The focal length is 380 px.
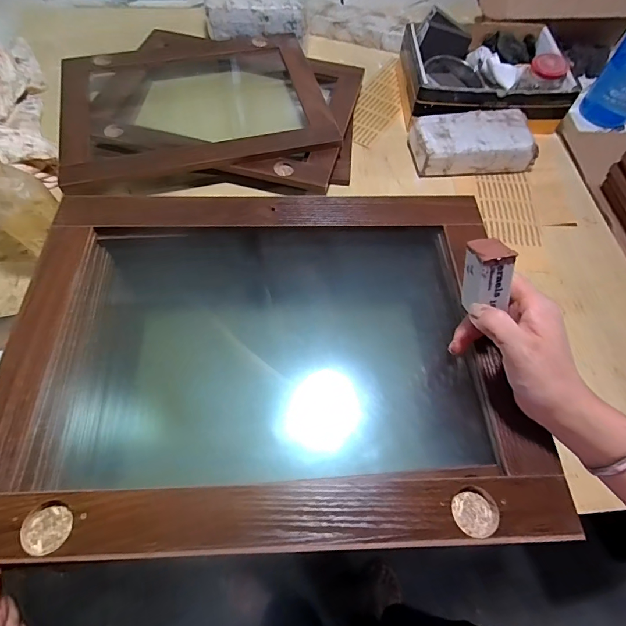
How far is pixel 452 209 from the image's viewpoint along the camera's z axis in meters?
0.441

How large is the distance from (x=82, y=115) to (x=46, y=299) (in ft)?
1.622

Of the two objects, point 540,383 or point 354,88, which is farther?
point 354,88

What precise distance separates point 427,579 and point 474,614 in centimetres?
16.5

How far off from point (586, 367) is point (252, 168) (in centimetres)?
60.7

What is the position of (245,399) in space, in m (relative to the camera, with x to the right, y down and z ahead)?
(-0.110, 0.140, 0.618)

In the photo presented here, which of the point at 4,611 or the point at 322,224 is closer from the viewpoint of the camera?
the point at 4,611

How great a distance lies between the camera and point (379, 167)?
73.5 centimetres

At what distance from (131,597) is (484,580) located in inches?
42.87

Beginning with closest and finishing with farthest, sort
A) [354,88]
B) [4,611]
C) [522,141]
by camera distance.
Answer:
1. [4,611]
2. [522,141]
3. [354,88]

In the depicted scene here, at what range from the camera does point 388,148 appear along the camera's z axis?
0.761m

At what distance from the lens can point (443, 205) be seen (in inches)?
17.62

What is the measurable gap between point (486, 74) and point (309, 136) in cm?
39.6

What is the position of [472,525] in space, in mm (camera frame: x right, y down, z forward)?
(122, 163, 292)

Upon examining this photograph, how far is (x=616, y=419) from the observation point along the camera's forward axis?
273mm

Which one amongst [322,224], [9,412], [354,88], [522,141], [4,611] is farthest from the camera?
[354,88]

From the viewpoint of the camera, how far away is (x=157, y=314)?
544 mm

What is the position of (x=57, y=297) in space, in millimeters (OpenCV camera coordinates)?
(-248, -15, 369)

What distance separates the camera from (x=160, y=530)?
277 millimetres

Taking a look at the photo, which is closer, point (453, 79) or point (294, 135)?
point (294, 135)

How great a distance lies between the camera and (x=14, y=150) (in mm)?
624

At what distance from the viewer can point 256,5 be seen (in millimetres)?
800

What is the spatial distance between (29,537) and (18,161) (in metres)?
0.610
